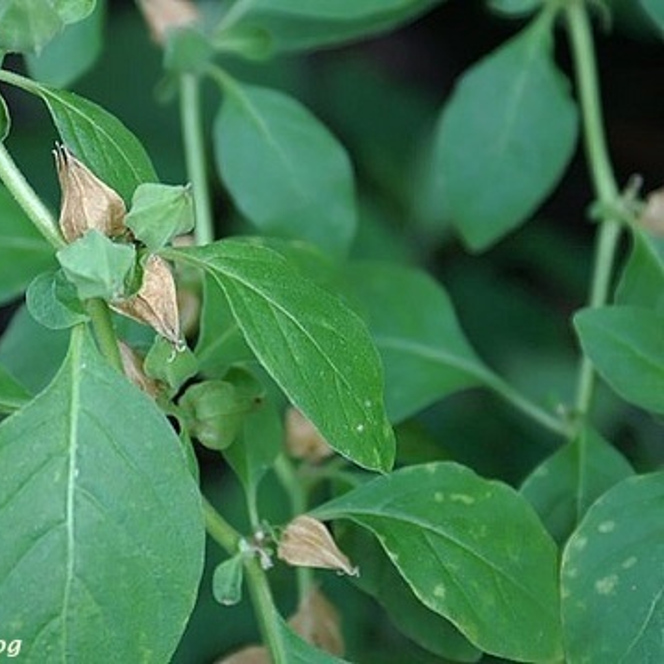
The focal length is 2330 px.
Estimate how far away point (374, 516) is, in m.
0.39
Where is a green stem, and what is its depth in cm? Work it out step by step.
Position in the image: (196, 154)
Edges: (187, 74), (206, 243)
Size in the image = √((206 − 187)² + (243 − 74)²) = 170 px
Physical size ≈ 3.5 cm
Distance from the camera = focal length × physical size / size in the image = 2330 × 3.5 / 170 = 48.0 cm
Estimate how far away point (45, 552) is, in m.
0.35
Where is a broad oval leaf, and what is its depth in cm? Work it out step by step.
Position in the image: (505, 137)
Edges: (472, 248), (544, 13)
Size in the image = √((544 − 472)² + (248 − 13)²) = 246 px
Physical size ≈ 5.1 cm
Distance from the camera = focal length × physical size / size in the image = 2330 × 5.1 / 246 = 48.3 cm
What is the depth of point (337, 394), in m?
0.36
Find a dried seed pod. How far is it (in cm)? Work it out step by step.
Position in the image: (86, 200)
Edges: (56, 148), (108, 235)
Size in the image = √((108 − 56)² + (235 − 148)²) = 101 px
Physical size ≈ 1.6 cm
Distance from the camera = focal length × physical size / size in the image = 2330 × 1.6 / 101 = 36.9 cm
